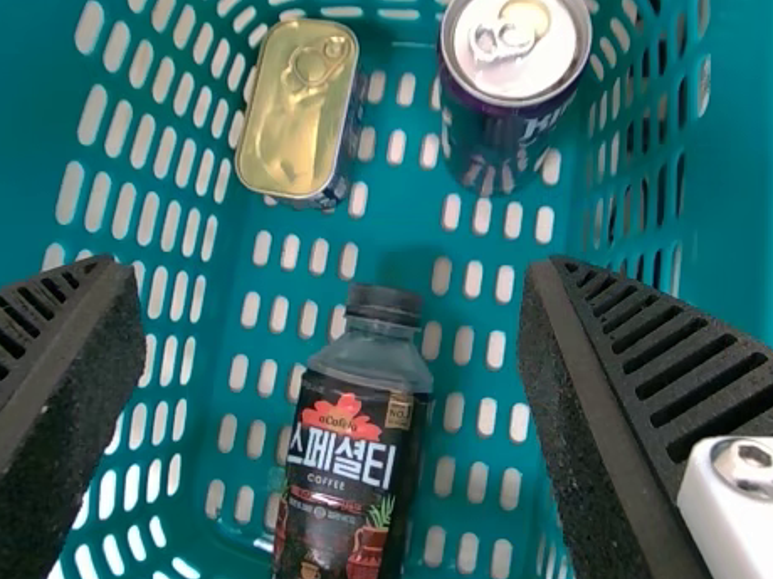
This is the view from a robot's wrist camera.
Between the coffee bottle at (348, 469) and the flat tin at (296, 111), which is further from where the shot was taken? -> the flat tin
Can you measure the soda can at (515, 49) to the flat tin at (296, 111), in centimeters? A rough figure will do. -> 15 cm
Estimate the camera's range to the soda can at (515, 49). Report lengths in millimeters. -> 242 mm
